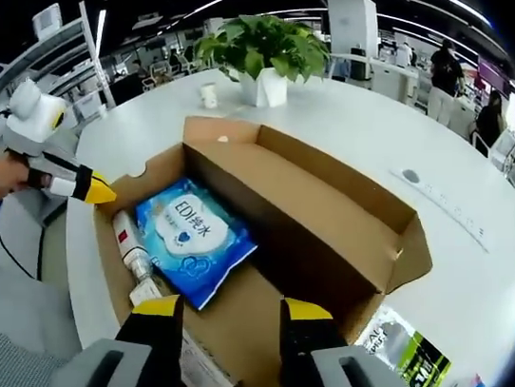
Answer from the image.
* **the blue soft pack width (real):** 10.4 cm
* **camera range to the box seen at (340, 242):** 13.5 cm
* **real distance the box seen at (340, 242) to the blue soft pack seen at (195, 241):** 14.9 cm
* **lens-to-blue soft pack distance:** 21.9 cm
